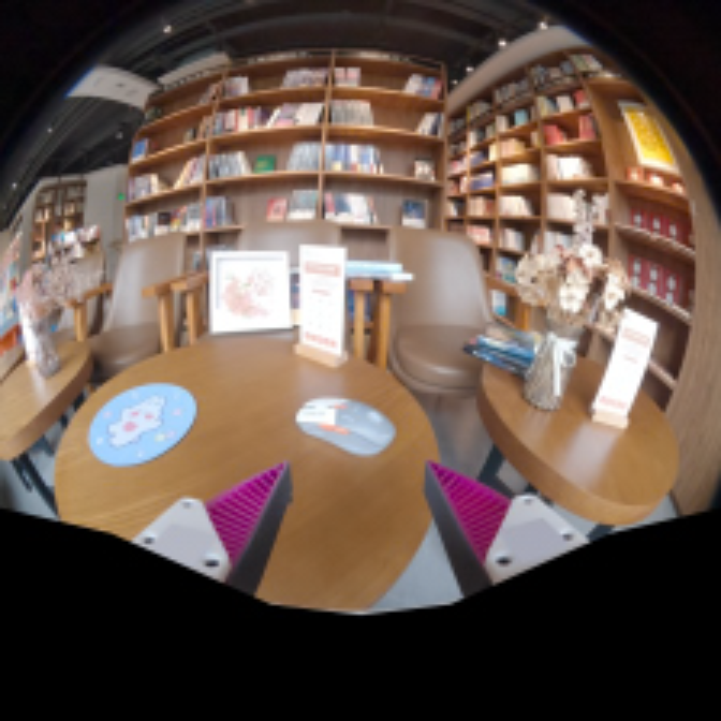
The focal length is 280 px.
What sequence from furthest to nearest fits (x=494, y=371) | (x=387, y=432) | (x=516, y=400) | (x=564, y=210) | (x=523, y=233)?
(x=523, y=233) → (x=564, y=210) → (x=494, y=371) → (x=516, y=400) → (x=387, y=432)

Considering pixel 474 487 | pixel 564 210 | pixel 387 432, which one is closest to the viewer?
pixel 474 487

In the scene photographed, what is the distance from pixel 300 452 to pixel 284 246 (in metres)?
0.95

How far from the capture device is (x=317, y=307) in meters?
0.51

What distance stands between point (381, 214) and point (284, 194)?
2.544ft

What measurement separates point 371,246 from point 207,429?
80.62 inches

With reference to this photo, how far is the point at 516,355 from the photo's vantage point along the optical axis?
0.56m

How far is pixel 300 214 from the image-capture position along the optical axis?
1723mm

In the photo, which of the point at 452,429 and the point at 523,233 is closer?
the point at 452,429

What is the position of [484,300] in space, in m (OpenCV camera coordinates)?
(0.555, -0.261, 1.161)

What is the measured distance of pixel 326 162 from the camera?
5.120 ft

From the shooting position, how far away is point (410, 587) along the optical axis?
59.0cm

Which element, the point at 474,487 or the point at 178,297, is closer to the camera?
the point at 474,487

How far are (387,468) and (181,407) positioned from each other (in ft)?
1.02

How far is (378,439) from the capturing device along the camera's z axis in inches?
12.60

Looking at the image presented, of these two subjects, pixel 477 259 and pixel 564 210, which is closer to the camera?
pixel 477 259

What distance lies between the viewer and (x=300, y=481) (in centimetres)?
27.6

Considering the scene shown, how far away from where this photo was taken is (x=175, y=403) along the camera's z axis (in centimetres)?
36.5

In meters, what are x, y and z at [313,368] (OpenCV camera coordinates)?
(-0.085, 0.017, 0.511)

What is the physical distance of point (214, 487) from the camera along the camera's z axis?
9.77 inches

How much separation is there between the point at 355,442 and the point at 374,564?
15.3 centimetres

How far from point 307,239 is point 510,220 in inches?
94.50

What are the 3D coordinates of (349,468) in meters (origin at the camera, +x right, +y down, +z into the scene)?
(-0.013, 0.123, 0.301)
